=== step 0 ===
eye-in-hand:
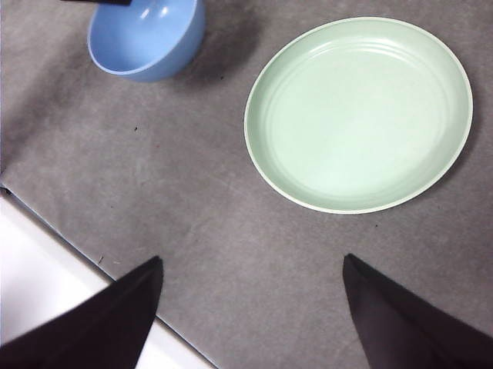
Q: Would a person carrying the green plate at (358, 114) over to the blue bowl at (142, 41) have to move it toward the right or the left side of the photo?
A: Left
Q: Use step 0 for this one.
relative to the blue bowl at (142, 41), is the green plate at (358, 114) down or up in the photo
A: Down
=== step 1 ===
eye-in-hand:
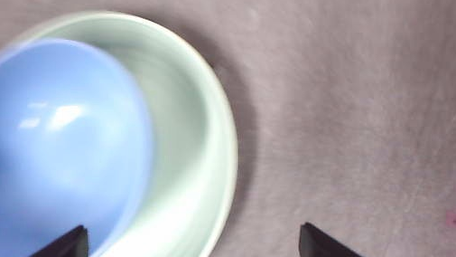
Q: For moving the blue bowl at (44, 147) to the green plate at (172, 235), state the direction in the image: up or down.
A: Down
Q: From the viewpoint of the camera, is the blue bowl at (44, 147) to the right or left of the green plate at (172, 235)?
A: Left
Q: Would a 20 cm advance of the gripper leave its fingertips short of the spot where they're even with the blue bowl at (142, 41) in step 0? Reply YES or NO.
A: YES
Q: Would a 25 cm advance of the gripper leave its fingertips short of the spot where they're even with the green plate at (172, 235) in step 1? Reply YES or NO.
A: NO
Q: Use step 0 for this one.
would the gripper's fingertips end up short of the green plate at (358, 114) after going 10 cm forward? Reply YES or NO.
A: YES
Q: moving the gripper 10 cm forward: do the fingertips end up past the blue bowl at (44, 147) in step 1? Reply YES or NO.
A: NO
